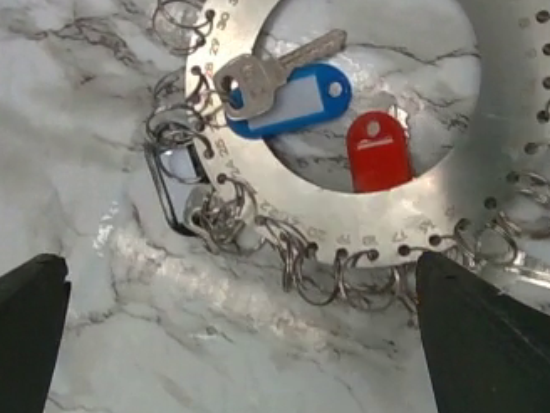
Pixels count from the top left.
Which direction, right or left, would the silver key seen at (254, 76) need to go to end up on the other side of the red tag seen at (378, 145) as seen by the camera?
right
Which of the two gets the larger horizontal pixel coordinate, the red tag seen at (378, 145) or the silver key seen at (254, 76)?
the red tag
